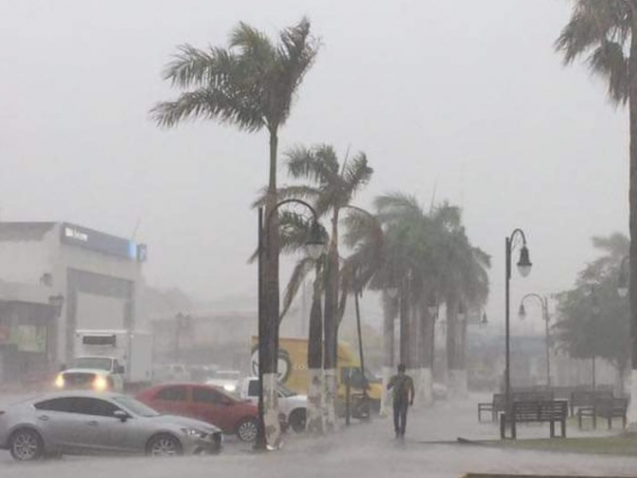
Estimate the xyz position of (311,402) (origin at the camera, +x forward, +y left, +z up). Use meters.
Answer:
(31.52, 0.17, -4.33)

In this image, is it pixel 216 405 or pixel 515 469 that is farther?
pixel 216 405

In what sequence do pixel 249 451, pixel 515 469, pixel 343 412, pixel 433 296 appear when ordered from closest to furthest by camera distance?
pixel 515 469 < pixel 249 451 < pixel 343 412 < pixel 433 296

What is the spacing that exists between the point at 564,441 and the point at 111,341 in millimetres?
29867

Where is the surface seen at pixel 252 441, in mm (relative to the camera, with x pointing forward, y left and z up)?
(28513, 1583, -4840)

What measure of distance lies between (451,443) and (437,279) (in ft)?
114

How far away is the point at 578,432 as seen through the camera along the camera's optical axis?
106 ft

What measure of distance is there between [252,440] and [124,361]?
953 inches

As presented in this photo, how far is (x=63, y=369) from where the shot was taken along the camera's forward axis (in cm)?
5067

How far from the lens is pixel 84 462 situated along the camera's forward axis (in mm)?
19751

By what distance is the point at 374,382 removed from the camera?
53.8m

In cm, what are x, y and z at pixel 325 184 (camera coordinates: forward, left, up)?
(3451, -19, 159)

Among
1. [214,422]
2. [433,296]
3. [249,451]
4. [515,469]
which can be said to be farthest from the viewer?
[433,296]

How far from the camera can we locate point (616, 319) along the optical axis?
6858cm

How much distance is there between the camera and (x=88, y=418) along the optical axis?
2195 cm

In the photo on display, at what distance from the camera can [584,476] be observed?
53.7 feet

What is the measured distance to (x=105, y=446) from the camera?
71.5ft

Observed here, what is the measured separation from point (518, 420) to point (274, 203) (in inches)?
302

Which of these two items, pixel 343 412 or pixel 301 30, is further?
pixel 343 412

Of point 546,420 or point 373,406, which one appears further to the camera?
point 373,406

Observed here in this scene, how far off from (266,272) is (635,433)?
364 inches

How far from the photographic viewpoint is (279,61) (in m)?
27.1

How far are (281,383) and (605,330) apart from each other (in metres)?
33.8
